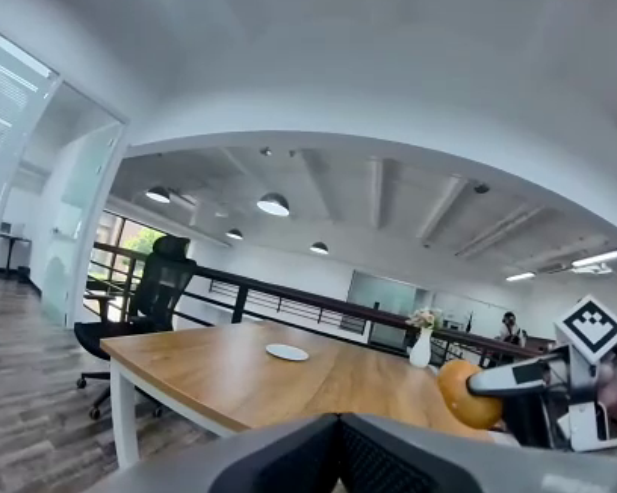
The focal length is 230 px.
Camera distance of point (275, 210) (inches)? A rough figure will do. 146 inches or so.
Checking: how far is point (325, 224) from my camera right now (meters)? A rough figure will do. 7.40 meters or so.
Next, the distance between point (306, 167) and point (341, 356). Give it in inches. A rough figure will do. It comes to 166 inches.
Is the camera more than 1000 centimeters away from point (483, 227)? No
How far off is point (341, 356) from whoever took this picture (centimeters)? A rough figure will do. Around 89 centimeters.
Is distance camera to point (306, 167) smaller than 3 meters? No
